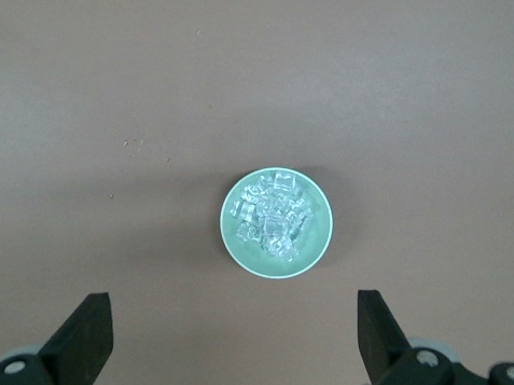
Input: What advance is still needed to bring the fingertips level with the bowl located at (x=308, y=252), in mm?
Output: 338 millimeters
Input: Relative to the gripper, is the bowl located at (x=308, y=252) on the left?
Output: No
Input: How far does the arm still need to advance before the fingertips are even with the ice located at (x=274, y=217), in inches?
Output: 14.0 inches
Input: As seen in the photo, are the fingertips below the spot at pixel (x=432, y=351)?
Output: No
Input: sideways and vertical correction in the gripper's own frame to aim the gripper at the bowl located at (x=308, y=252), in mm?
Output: Right by 71 millimeters / down by 110 millimeters
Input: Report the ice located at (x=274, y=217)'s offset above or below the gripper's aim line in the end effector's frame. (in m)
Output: Down by 0.069 meters
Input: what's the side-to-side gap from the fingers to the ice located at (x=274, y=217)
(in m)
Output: Right by 0.029 meters
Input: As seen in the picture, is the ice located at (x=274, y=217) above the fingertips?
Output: Yes
